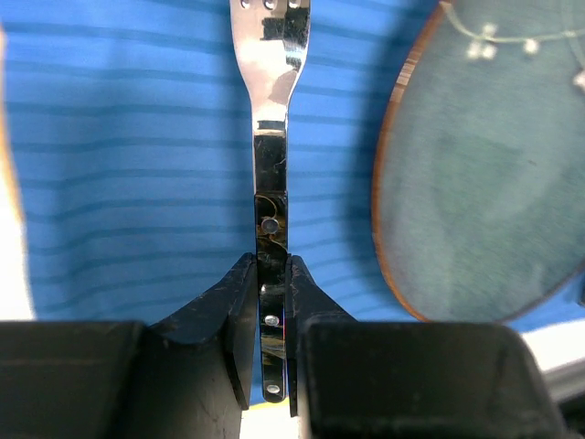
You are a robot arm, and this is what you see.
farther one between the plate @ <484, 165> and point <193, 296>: The plate @ <484, 165>
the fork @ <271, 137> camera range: 4.7 inches
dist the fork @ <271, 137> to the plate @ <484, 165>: 5.3 inches
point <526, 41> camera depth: 6.7 inches
